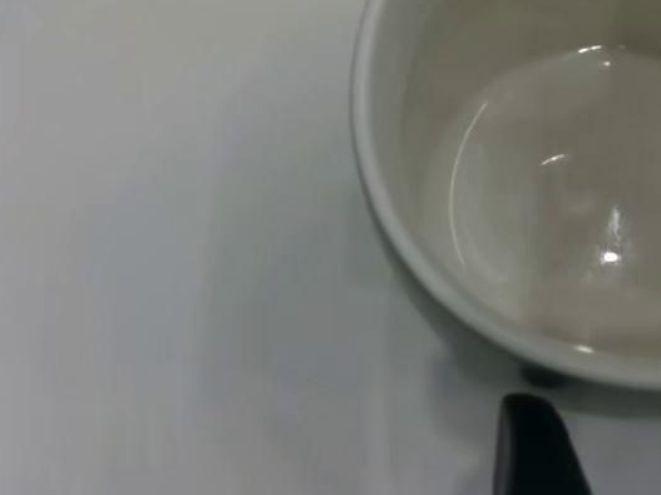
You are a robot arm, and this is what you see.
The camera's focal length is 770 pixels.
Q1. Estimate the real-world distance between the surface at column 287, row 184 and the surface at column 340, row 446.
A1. 5.7 cm

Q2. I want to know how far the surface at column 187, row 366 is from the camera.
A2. 16.5 cm

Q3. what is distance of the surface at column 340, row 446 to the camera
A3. 15.5 cm

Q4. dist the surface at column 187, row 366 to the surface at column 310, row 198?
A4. 4.5 cm

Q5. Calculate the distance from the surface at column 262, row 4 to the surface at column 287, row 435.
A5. 9.5 cm

